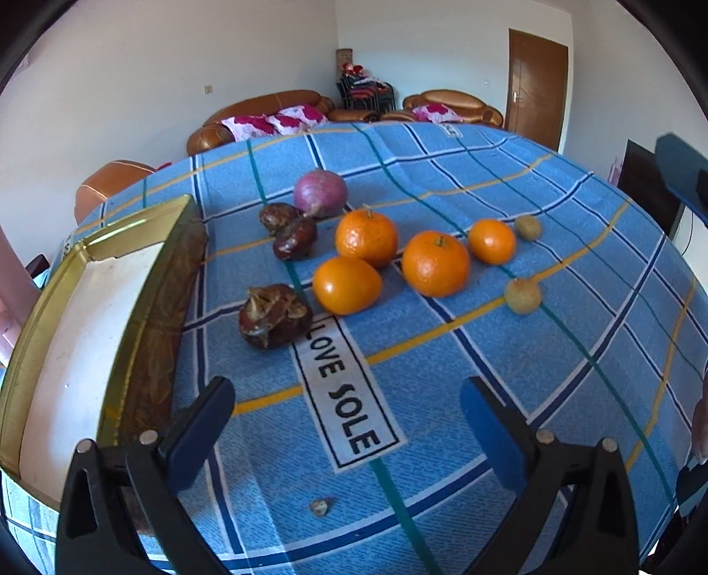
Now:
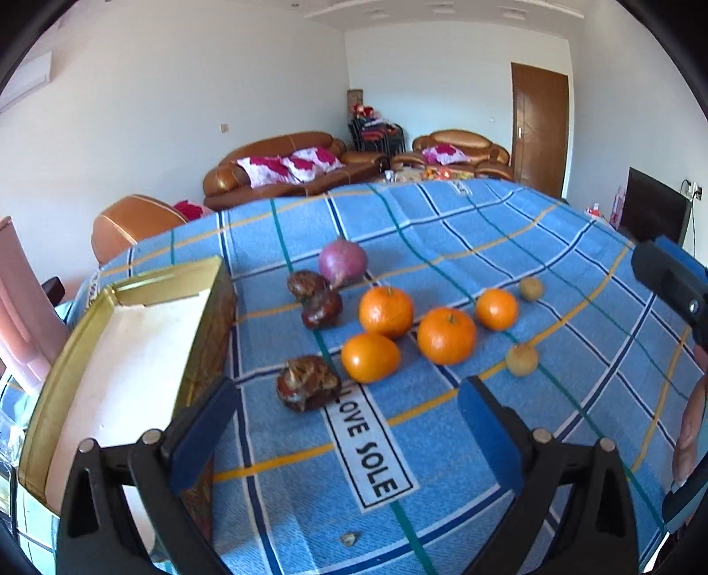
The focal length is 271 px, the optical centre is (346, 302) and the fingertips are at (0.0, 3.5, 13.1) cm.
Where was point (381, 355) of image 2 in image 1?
[359, 282]
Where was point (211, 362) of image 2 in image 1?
[173, 302]
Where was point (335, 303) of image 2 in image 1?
[309, 230]
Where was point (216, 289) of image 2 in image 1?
[181, 225]
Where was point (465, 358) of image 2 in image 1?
[457, 290]
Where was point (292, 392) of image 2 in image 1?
[254, 325]
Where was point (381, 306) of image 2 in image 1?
[359, 228]
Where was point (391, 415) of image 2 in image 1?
[371, 352]
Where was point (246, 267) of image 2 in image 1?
[219, 207]
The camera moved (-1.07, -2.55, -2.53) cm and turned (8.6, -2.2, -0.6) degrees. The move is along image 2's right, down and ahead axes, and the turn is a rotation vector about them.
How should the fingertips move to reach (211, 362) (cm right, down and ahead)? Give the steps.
Same point in image 1: (173, 302)
Lens distortion: too large to triangulate
Estimated depth ≈ 19.0 cm
Right of the camera ≈ -10.5 cm
Down from the camera ≈ 4.7 cm
From the fingertips = (right, down, depth) − fingertips = (-10.5, 4.7, 19.0) − (0.0, 3.5, 13.1) = (-10.5, 1.2, 5.9) cm
Between the fingers? no
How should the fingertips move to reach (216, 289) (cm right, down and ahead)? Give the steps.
Same point in image 1: (181, 225)
Lens distortion: too large to triangulate
Estimated depth ≈ 22.9 cm
Right of the camera ≈ -11.9 cm
Down from the camera ≈ -1.2 cm
From the fingertips = (right, down, depth) − fingertips = (-11.9, -1.2, 22.9) − (0.0, 3.5, 13.1) = (-11.9, -4.7, 9.8) cm
Between the fingers? no
